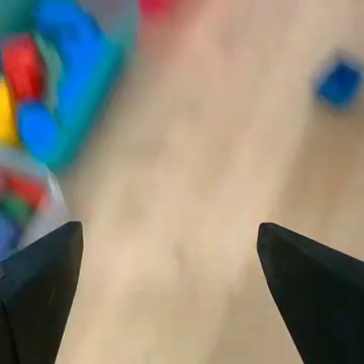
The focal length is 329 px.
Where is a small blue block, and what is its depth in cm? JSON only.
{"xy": [340, 82], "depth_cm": 28.1}
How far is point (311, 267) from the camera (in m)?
0.077
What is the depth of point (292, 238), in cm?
9.0
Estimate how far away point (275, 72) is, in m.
0.312
